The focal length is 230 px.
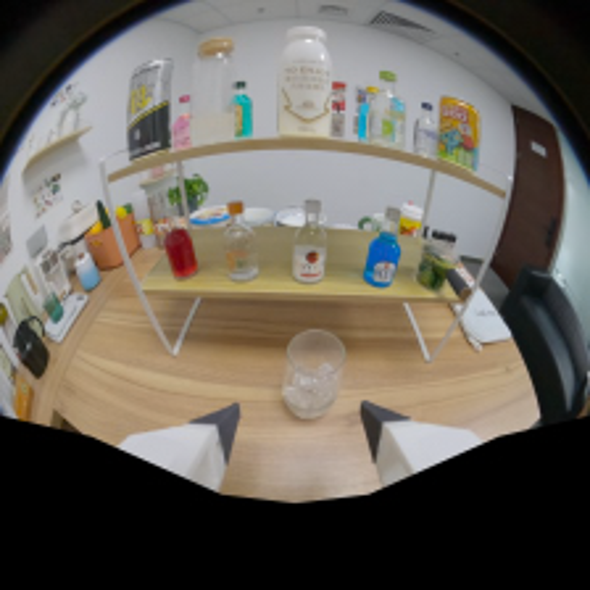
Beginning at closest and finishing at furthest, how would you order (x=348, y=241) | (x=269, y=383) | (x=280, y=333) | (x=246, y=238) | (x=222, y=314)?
(x=246, y=238) < (x=269, y=383) < (x=348, y=241) < (x=280, y=333) < (x=222, y=314)

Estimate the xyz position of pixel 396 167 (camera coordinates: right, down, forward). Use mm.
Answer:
(910, -1166, 1684)

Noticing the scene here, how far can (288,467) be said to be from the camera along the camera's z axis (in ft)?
0.797

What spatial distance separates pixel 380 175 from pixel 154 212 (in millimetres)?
1863

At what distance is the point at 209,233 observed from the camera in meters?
0.406

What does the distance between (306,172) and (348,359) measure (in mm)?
1831

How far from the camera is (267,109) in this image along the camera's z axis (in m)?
1.403

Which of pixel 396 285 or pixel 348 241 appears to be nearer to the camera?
pixel 396 285

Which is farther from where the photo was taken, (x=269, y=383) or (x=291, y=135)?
(x=269, y=383)

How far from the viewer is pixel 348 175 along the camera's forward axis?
177.9 cm

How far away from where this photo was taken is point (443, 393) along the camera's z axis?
316mm

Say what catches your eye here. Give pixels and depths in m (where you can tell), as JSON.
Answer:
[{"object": "clear glass cup", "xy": [312, 372]}, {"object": "orange cap", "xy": [235, 209], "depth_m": 0.233}, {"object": "wooden table", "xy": [159, 375], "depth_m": 0.341}, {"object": "large white jar", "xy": [304, 82]}, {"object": "blue bottle", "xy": [383, 259], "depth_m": 0.254}, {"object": "dark chair", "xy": [554, 335]}]

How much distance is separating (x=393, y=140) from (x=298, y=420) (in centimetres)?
36.6

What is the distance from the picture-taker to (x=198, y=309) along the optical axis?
18.71 inches

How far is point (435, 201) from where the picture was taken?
1.847 meters

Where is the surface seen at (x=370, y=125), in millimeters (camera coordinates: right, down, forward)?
(75, -172, 172)

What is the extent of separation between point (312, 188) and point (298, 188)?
0.382ft

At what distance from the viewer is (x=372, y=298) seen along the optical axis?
0.272 m
